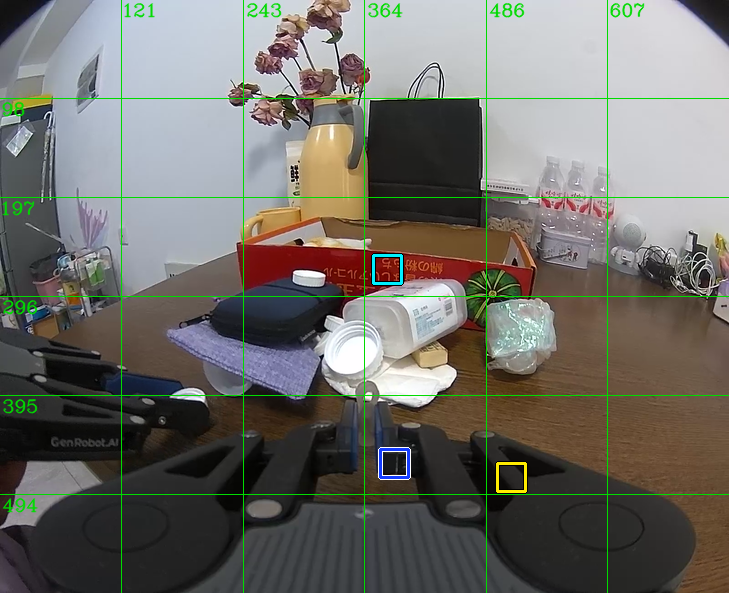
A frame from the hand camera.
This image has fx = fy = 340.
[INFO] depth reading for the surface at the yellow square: 6 centimetres.
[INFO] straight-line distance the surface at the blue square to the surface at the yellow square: 4 centimetres.
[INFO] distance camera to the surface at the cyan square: 33 centimetres.
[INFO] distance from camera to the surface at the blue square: 9 centimetres.
